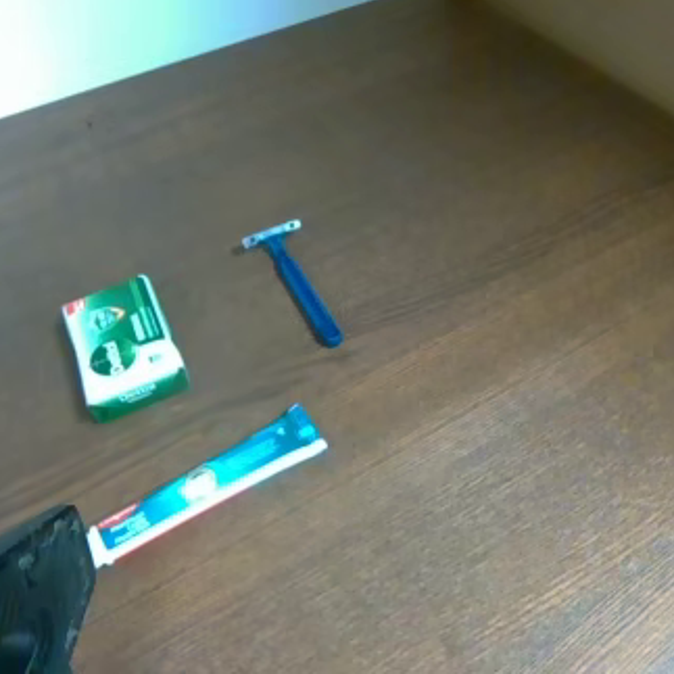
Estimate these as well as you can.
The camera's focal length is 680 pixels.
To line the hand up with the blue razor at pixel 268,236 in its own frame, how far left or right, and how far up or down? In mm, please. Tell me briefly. Go 110 mm left and 96 mm down.
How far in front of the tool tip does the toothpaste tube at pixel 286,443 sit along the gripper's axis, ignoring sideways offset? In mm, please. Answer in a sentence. Along the tool axis, the toothpaste tube at pixel 286,443 sits beyond the tool tip by 242 mm.
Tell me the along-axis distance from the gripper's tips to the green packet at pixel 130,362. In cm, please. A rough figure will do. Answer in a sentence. Counting only the direction the gripper points, the green packet at pixel 130,362 is ahead of the jaw tips by 28 cm.
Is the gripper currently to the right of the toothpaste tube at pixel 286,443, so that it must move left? yes
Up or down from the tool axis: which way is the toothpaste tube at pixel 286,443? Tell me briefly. Move the gripper down.
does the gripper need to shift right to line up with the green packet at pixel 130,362 no
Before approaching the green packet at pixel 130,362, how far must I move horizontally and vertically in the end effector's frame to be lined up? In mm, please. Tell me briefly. Move 170 mm left and 131 mm down.
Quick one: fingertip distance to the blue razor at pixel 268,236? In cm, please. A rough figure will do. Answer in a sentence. Measured from the fingertips, the blue razor at pixel 268,236 is 43 cm away.
